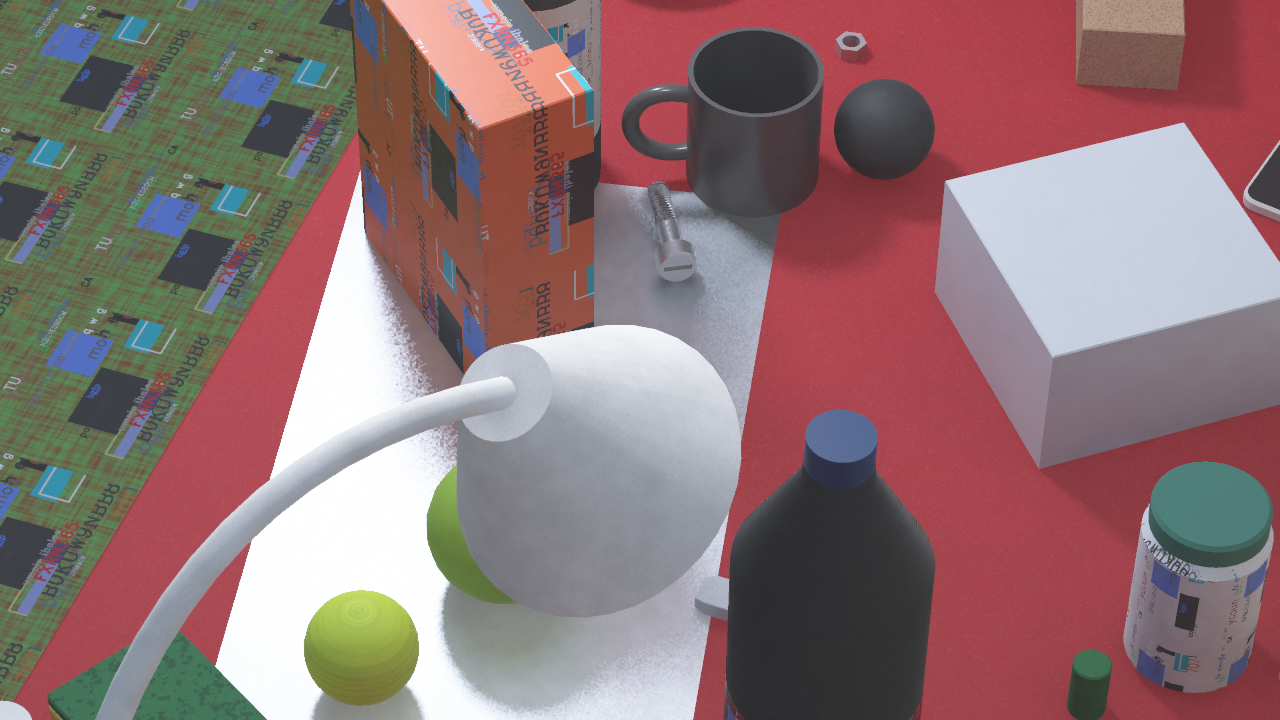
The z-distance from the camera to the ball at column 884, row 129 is seven feet.
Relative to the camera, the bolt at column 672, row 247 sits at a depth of seven feet.
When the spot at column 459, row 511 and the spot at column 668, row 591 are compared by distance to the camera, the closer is the spot at column 459, row 511.
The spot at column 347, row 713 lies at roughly six feet from the camera.
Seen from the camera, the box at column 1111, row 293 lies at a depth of six feet.
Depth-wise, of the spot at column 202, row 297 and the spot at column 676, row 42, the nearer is the spot at column 676, row 42.
